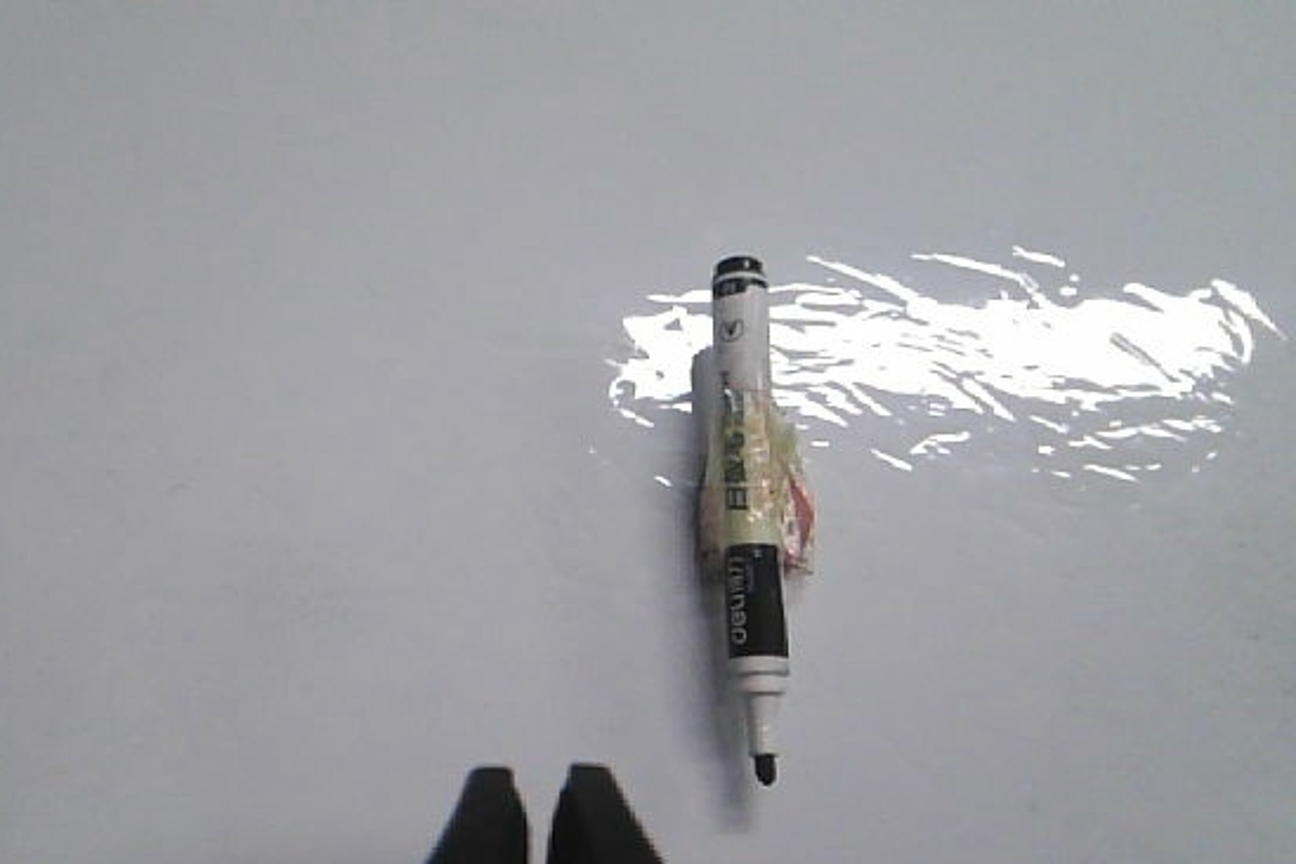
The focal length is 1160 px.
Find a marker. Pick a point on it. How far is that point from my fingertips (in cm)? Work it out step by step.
Where the fingertips would meet: pixel (538, 850), depth ≈ 11.6 cm
Marker: pixel (742, 329), depth ≈ 30.1 cm
Ahead = object depth - fingertip depth = 30.1 - 11.6 = 18.5 cm
Right of the fingertips ≈ 5.2 cm
Down from the fingertips ≈ -8.2 cm
Total distance = sqrt(ahead^2 + right^2 + down^2) = sqrt(18.5^2 + 5.2^2 + (-8.2)^2) = 20.9 cm
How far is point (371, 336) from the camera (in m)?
0.33
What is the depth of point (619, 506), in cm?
31.5
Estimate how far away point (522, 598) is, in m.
0.30
